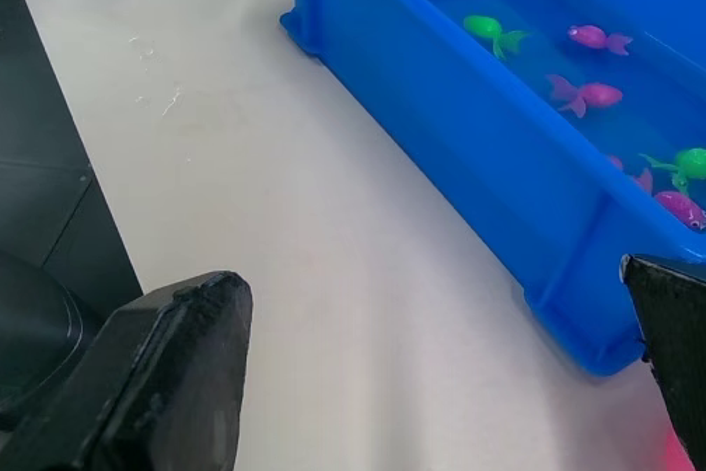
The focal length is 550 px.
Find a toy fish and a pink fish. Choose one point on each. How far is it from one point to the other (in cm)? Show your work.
Toy fish: pixel (486, 28), depth ≈ 33.7 cm
Pink fish: pixel (589, 35), depth ≈ 33.3 cm
Gap across the image ≈ 6.2 cm
Depth gap = 33.7 - 33.3 = 0.4 cm
Total distance = √(gap across the image² + depth gap²) = √(6.2² + 0.4²) = 6.2 cm
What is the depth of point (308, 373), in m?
0.209
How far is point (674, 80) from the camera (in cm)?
32.2
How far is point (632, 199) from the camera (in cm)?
16.6
